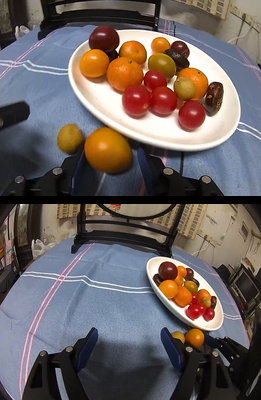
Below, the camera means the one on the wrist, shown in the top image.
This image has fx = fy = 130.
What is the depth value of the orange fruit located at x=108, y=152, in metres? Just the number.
0.095

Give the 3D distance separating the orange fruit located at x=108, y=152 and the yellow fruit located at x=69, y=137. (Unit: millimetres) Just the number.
38

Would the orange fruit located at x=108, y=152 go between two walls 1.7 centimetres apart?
Nope

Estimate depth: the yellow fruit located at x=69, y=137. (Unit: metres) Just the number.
0.112

